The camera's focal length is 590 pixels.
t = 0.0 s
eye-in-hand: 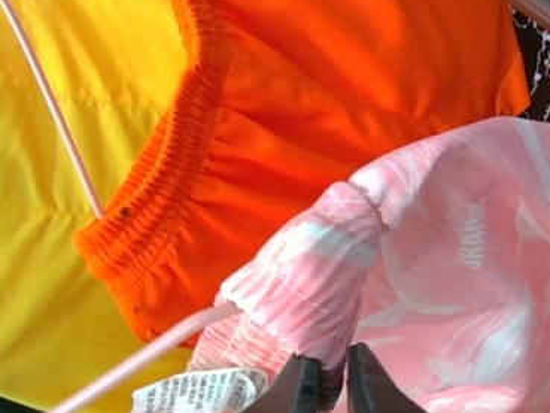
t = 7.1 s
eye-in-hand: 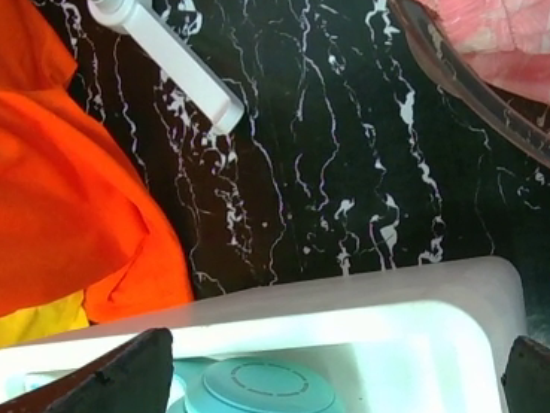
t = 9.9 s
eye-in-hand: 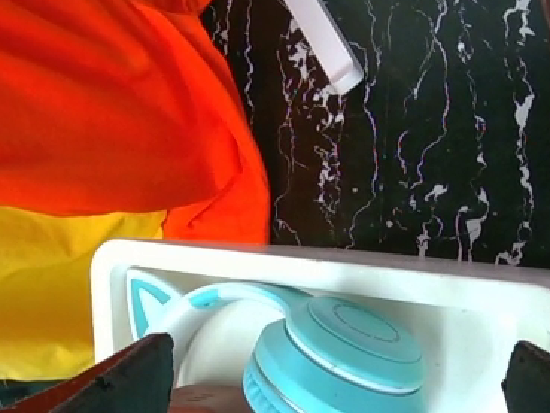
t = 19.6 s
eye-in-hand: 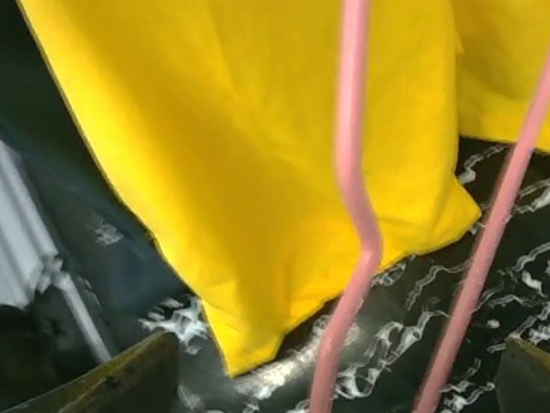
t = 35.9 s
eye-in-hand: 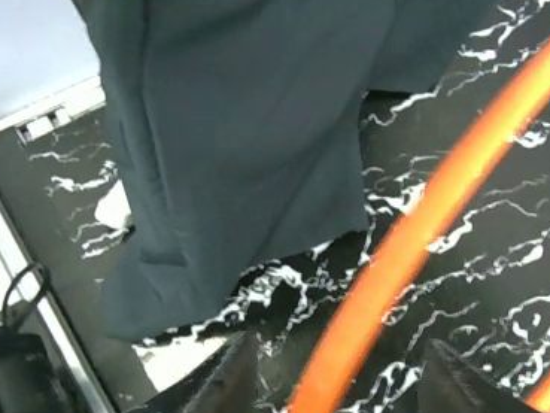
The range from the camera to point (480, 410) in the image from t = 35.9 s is 8.9 cm.
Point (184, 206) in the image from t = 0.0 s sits 37.5 cm from the camera.
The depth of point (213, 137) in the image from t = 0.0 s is 37.8 cm.
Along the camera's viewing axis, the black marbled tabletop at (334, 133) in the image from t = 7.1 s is 53.8 cm out.
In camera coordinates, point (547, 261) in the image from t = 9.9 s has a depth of 47.9 cm.
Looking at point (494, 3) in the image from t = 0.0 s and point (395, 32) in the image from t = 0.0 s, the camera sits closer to point (395, 32) in the image from t = 0.0 s.
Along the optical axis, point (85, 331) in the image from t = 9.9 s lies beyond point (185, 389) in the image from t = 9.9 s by 26.0 cm.
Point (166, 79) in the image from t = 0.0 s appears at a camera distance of 49.1 cm.
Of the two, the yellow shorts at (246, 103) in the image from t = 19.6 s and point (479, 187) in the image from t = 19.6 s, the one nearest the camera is the yellow shorts at (246, 103) in the image from t = 19.6 s.
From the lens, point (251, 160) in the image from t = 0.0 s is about 39.3 cm away.
